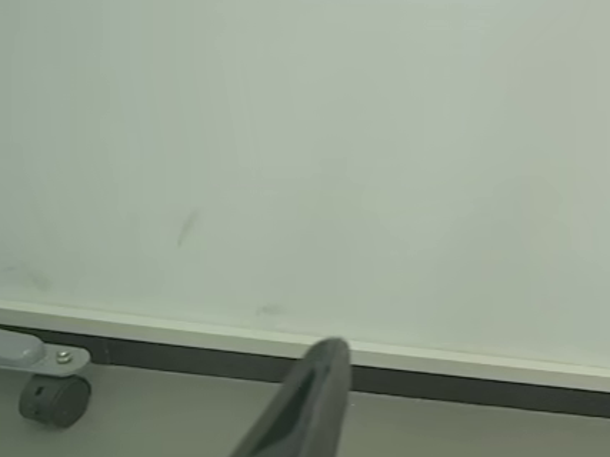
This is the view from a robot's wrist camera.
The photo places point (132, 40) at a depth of 667 millimetres.
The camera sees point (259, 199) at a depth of 705 millimetres.
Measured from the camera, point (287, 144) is 674 millimetres away.
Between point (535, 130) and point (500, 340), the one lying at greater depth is point (500, 340).
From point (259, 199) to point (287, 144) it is 64 millimetres.
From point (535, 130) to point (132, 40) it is 357 millimetres.
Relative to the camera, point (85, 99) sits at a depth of 701 millimetres.
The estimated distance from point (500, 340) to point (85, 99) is 458 millimetres.
